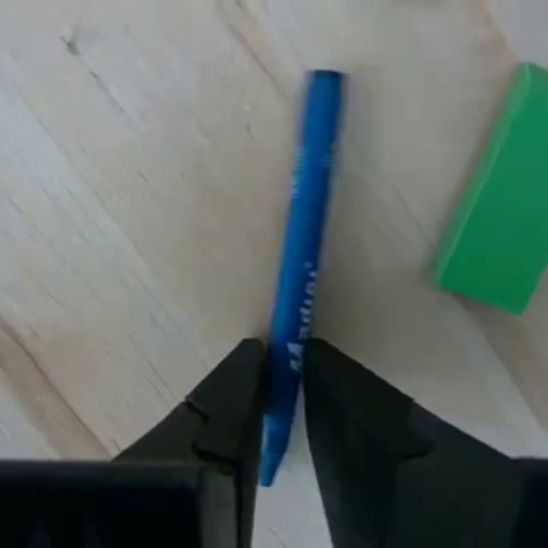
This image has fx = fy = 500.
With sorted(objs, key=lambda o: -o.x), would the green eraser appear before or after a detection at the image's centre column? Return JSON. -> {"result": "before"}
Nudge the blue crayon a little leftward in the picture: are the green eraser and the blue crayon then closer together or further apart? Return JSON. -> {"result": "further apart"}
